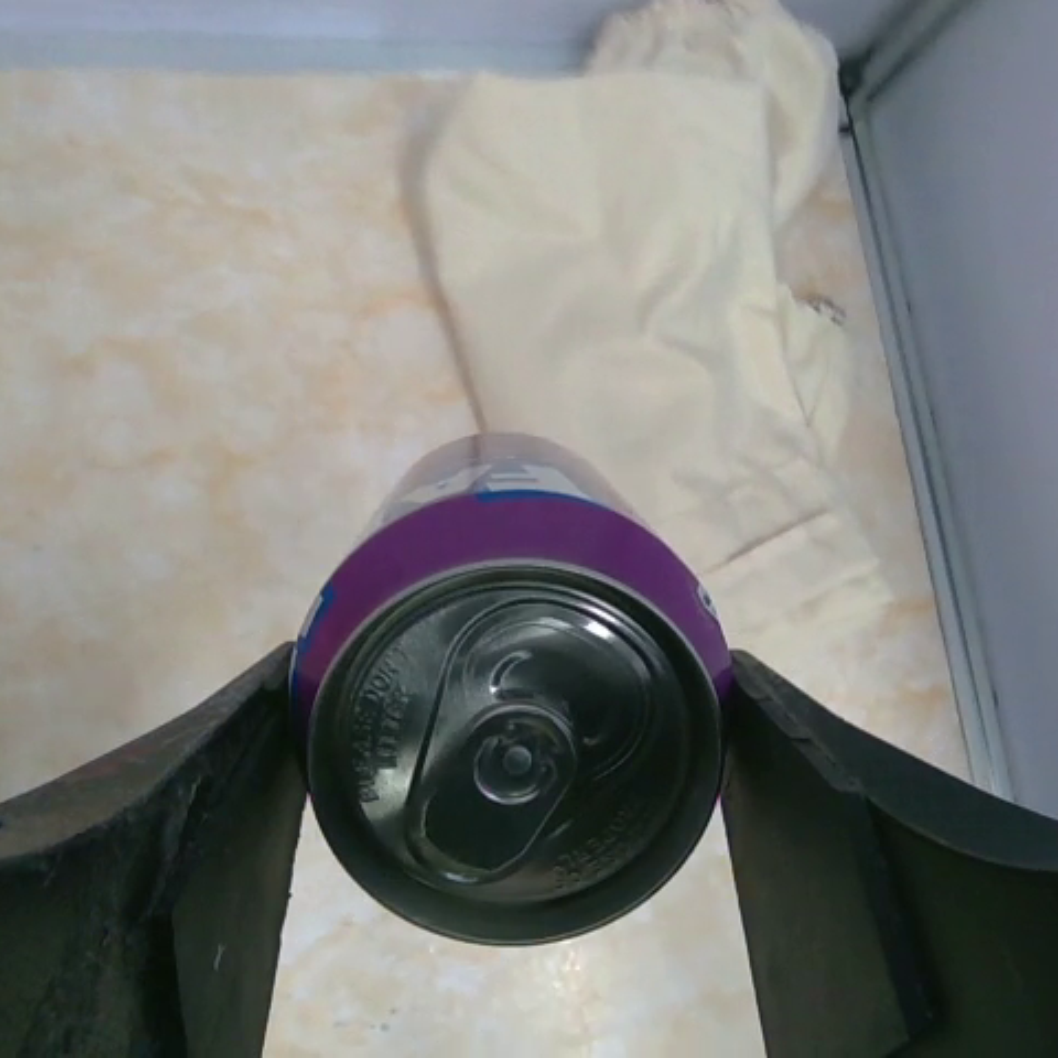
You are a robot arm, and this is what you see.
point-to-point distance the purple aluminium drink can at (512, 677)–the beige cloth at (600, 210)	36.7 centimeters.
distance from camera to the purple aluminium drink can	11.1 centimeters.
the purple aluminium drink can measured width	6.2 centimeters.
